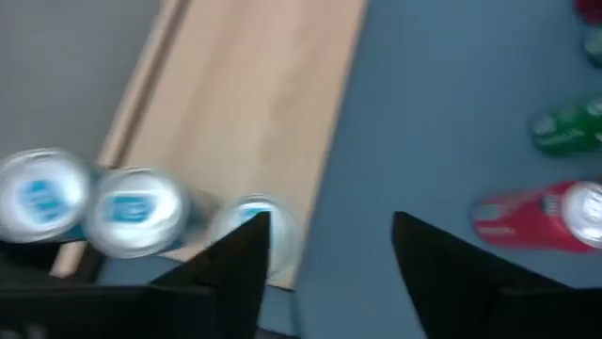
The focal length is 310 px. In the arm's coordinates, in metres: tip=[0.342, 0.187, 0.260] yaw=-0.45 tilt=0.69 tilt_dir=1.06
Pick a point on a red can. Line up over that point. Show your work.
Red can: at (548, 217)
Going straight down, the gripper lands at: (302, 261)
Offset right in the image ≈ 0.214 m
Offset up in the image ≈ 0.032 m
Image right, in the arm's axes = (cos(yaw), sin(yaw)) = (cos(-0.45), sin(-0.45)) = (0.900, -0.435)
Image up, in the arm's axes = (-sin(yaw), cos(yaw)) = (0.435, 0.900)
Move = offset right * image right + offset up * image up = 0.214 * (0.900, -0.435) + 0.032 * (0.435, 0.900) = (0.207, -0.064) m
Goal = tip + move = (0.342, 0.187) + (0.207, -0.064) = (0.549, 0.123) m
Length of the move = sqrt(0.207^2 + (-0.064)^2) = 0.217 m
Already lined up (within 0.02 m)? 0.217 >= 0.02, so no
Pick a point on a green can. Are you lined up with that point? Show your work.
Green can: at (565, 128)
Going straight down, the gripper lands at: (302, 261)
Offset right in the image ≈ 0.306 m
Offset up in the image ≈ 0.147 m
Image right, in the arm's axes = (cos(yaw), sin(yaw)) = (cos(-0.45), sin(-0.45)) = (0.900, -0.435)
Image up, in the arm's axes = (-sin(yaw), cos(yaw)) = (0.435, 0.900)
Move = offset right * image right + offset up * image up = 0.306 * (0.900, -0.435) + 0.147 * (0.435, 0.900) = (0.339, -0.001) m
Goal = tip + move = (0.342, 0.187) + (0.339, -0.001) = (0.681, 0.186) m
Length of the move = sqrt(0.339^2 + (-0.001)^2) = 0.339 m
Lined up (within 0.02 m)? 0.339 >= 0.02, so no
